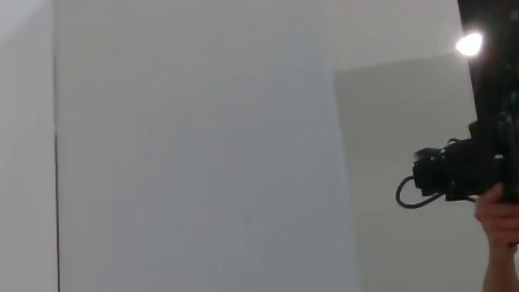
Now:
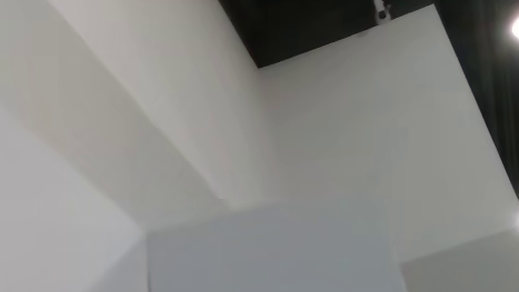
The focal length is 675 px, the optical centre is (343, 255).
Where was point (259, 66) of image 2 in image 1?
out of view
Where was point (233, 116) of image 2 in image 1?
out of view
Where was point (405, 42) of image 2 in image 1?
out of view
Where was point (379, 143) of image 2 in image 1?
out of view
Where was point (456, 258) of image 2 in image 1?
[387, 75]
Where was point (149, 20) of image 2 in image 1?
out of view
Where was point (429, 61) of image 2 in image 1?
out of view
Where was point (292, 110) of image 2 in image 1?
out of view
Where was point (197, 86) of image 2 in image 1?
out of view
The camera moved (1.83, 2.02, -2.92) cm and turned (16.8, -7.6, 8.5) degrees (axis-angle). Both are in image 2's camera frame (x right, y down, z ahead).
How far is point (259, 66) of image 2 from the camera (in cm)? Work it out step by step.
Match in image 1: out of view, so can't triangulate
Depth ~ 281.0 cm
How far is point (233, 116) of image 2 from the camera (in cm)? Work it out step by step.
Match in image 1: out of view, so can't triangulate
Depth ~ 215.9 cm
